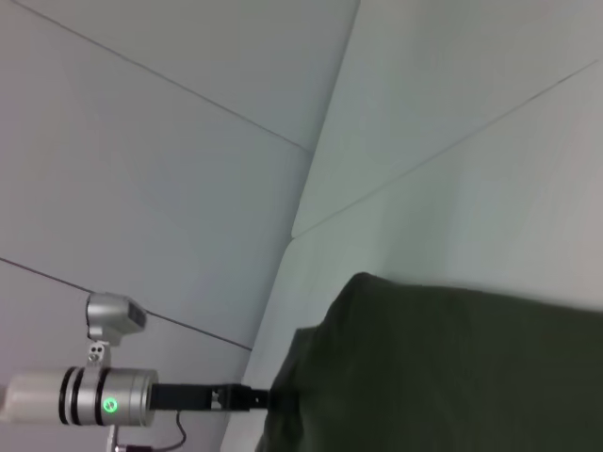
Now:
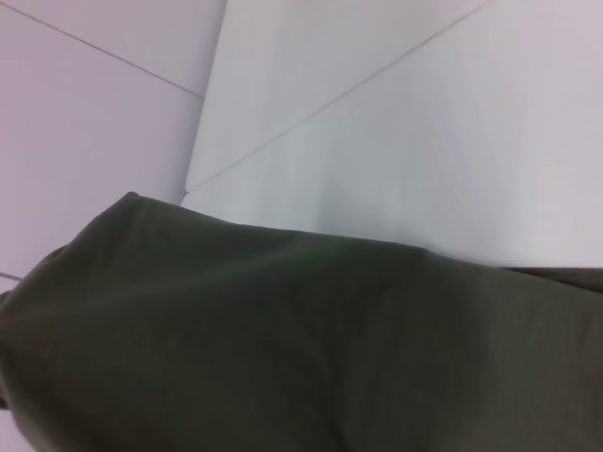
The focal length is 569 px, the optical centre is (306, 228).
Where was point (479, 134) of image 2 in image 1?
[582, 182]
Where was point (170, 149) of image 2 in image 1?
[279, 198]
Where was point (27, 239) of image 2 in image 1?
[151, 274]
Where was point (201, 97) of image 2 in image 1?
[310, 152]
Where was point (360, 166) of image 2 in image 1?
[462, 213]
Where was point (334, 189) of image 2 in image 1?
[436, 235]
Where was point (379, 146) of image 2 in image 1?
[482, 194]
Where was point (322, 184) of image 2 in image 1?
[424, 230]
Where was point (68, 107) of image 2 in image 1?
[194, 159]
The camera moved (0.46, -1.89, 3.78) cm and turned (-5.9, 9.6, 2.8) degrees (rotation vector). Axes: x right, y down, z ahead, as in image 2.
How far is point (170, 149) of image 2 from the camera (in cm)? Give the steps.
In image 1: (279, 198)
Lens distortion: small
With the camera's turn undone = (279, 198) rotated by (5.9, -9.6, -2.8) degrees = (178, 141)
Disparity in x = 178 - 170 = 8 px, too small to triangulate
Depth by eye ≈ 98.7 cm
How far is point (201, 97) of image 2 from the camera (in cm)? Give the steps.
In image 1: (310, 152)
Lens distortion: small
With the camera's turn undone = (310, 152) rotated by (5.9, -9.6, -2.8) degrees = (208, 92)
Disparity in x = 208 - 201 = 7 px, too small to triangulate
Depth by eye ≈ 103.8 cm
